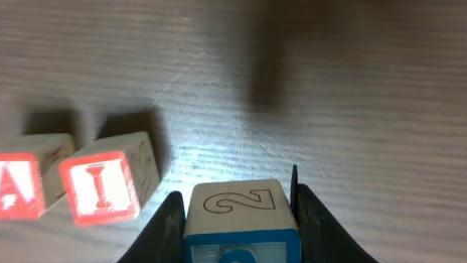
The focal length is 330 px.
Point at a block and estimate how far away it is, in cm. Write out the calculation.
Pixel: (241, 231)
Edge pixels: (185, 230), (297, 230)
Apparent size = 297 − 185 = 112 px
Actual size ≈ 2.7 cm
Depth = focal length × actual size / apparent size = 330 × 2.7 / 112 = 8.0 cm
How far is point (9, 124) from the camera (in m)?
0.172
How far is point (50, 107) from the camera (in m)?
0.168
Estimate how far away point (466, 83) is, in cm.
14.8
